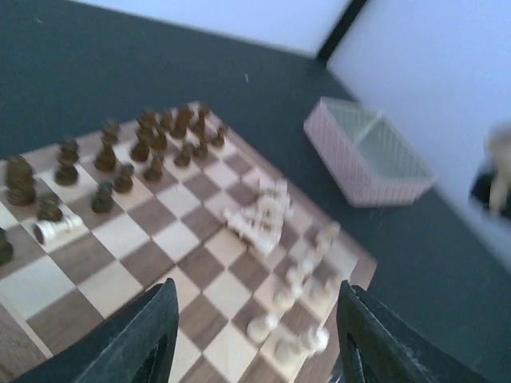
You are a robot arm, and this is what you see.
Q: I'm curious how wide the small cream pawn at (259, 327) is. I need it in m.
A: 0.015 m
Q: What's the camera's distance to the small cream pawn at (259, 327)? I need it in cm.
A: 22.6 cm
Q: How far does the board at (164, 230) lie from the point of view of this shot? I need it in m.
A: 0.253 m
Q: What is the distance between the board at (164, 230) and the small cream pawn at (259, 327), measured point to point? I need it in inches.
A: 4.2 in
